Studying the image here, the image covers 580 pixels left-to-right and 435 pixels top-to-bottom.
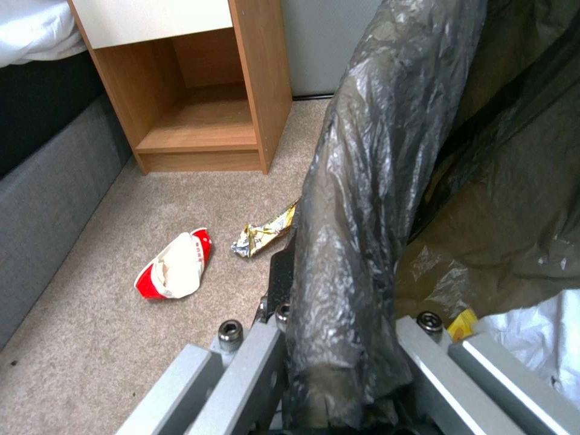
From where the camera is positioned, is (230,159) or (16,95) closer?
(16,95)

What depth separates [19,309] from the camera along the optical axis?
52.3 cm

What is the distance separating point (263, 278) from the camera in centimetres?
54.7

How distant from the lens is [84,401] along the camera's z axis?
1.475 ft

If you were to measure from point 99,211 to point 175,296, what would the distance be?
329 millimetres

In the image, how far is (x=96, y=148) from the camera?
68.6 cm

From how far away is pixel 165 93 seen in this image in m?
0.860

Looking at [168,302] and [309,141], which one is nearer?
[168,302]

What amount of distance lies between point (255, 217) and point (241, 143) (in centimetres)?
15.0

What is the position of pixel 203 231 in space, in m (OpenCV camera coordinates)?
(-0.175, 0.015, 0.602)

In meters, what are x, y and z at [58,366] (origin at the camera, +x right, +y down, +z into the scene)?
(-0.381, 0.179, 0.487)

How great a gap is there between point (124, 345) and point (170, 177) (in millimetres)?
356

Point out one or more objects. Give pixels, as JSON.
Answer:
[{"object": "black bag", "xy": [356, 229]}, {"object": "yellow scrap", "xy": [463, 324]}]

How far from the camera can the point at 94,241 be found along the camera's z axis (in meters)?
0.653

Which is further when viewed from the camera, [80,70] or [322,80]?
[322,80]

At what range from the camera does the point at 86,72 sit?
654 millimetres

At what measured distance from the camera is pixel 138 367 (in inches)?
18.60

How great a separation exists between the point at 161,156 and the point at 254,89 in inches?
12.31
